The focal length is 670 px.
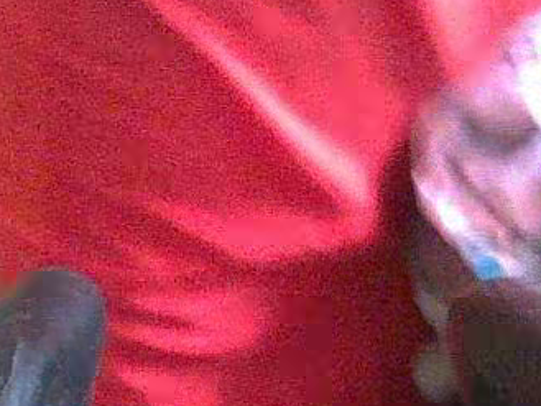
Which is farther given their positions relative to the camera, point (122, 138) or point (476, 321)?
point (122, 138)

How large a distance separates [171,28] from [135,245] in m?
0.141

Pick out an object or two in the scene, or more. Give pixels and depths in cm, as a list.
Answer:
- red pillow (194, 158): 33.6 cm

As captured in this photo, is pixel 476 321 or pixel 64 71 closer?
pixel 476 321

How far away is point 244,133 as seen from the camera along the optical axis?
0.339m

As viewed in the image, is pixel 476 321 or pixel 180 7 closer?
pixel 476 321

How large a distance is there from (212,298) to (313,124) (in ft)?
0.459

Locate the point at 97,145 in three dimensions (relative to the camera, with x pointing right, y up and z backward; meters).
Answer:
(-0.082, 0.027, -0.310)

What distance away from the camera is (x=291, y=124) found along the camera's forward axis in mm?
355

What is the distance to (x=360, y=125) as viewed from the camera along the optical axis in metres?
0.416

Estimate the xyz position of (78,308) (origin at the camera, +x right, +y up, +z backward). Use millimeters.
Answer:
(-26, -14, -85)

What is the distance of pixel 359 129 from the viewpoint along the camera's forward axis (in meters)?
0.419

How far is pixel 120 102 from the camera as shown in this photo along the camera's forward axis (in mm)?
293

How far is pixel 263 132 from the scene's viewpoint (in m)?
0.347

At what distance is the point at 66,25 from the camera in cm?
26.1

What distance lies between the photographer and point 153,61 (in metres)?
0.280

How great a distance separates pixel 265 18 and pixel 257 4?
0.010 metres

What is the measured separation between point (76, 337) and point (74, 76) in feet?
0.717
